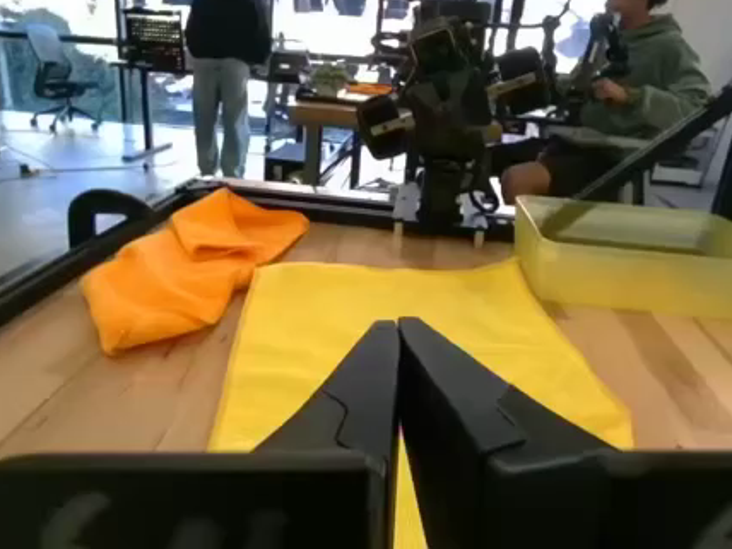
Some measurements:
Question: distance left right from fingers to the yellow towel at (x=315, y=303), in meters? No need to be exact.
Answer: 0.04 meters left or so.

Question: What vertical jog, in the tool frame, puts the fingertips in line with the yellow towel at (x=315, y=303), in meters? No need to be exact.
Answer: Go 0.18 meters down.

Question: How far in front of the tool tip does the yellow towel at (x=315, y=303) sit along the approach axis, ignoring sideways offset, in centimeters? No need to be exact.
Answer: Estimated 38 centimeters.

